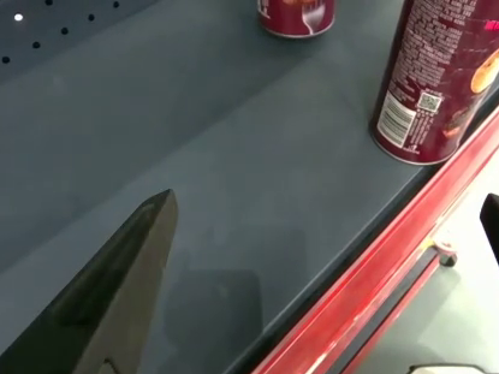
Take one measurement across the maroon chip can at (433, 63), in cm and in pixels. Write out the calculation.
Physical size ≈ 6.0 cm
Opposite edges: (393, 43), (486, 90)
Size in the image = √((486 - 393)² + (90 - 43)²) = 104 px
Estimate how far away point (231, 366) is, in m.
0.207
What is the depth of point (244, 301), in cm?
22.4
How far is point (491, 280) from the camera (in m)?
1.274
